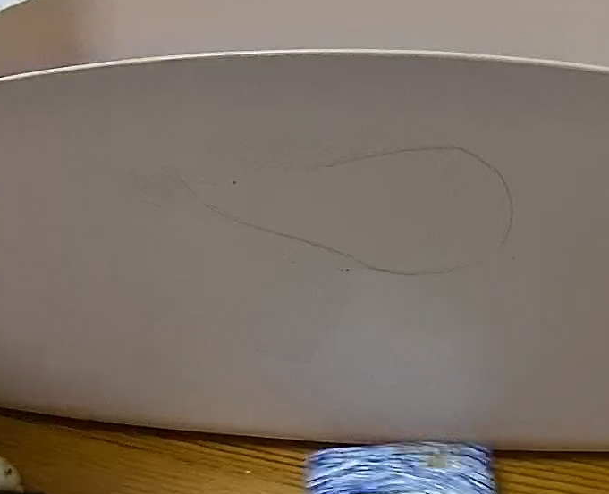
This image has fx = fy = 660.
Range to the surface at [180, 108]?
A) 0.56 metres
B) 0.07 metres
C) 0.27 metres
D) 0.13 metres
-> D)
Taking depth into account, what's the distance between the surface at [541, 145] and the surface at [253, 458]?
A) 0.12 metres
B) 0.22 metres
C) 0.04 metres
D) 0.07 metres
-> A)
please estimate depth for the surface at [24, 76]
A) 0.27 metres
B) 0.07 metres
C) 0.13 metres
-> C)
